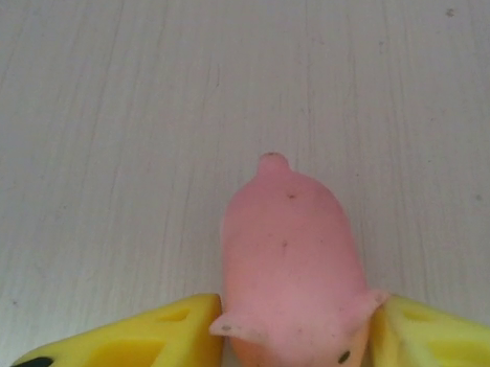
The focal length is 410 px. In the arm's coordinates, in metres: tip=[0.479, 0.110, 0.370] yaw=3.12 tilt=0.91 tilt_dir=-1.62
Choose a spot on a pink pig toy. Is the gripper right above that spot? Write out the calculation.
Pink pig toy: at (299, 302)
Spot straight below the gripper: (296, 313)
Offset right in the image ≈ -0.001 m
Offset up in the image ≈ -0.001 m
Image right, in the arm's axes = (cos(yaw), sin(yaw)) = (cos(3.12), sin(3.12)) = (-1.000, 0.022)
Image up, in the arm's axes = (-sin(yaw), cos(yaw)) = (-0.022, -1.000)
Move = offset right · image right + offset up · image up = -0.001 · (-1.000, 0.022) + (-0.001) · (-0.022, -1.000) = (0.001, 0.001) m
Target = tip + move = (0.479, 0.110) + (0.001, 0.001) = (0.480, 0.111) m
Length of the move = √(0.001² + 0.001²) = 0.001 m
Lined up (within 0.02 m)? 0.001 < 0.02, so yes
